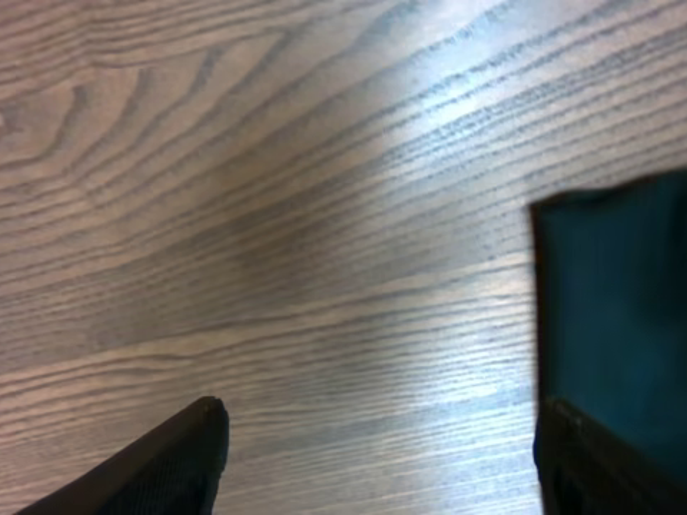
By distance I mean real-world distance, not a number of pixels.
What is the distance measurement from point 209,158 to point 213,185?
1.2 centimetres

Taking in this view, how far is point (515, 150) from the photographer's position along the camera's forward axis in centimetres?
20.4

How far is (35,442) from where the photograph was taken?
0.263 m

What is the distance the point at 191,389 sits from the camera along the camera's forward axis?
0.815 feet

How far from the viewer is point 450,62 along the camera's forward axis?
196 mm

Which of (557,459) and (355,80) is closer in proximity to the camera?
(557,459)

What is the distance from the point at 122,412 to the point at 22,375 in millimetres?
53

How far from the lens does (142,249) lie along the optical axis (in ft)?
0.751

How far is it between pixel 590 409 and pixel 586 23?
0.605 feet

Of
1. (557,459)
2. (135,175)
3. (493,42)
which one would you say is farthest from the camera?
(135,175)

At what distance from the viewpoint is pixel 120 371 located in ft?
0.813

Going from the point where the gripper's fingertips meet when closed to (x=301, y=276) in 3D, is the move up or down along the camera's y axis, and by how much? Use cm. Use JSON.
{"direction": "up", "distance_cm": 2.5}

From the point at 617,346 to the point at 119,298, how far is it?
246 millimetres

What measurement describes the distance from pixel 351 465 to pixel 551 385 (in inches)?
4.59

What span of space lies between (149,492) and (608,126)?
0.710ft

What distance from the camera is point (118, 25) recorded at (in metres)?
0.202

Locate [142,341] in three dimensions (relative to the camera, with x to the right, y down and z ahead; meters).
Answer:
(-0.100, 0.042, 0.242)

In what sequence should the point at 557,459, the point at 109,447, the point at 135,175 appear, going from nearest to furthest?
1. the point at 557,459
2. the point at 135,175
3. the point at 109,447

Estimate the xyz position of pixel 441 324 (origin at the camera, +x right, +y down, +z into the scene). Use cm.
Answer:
(4.9, 3.3, 22.9)

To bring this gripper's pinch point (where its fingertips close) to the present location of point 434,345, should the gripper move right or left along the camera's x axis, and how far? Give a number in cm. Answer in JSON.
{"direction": "right", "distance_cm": 3.9}

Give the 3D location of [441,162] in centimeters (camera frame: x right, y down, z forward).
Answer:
(4.5, -4.3, 20.8)

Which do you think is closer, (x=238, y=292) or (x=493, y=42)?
(x=493, y=42)

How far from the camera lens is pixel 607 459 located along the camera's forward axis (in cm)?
6.5

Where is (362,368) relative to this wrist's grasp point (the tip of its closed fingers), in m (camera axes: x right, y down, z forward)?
(0.003, 0.023, 0.144)

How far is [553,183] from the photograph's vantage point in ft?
0.677

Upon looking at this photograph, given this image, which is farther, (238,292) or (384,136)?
(238,292)

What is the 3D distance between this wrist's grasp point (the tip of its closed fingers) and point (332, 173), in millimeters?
138
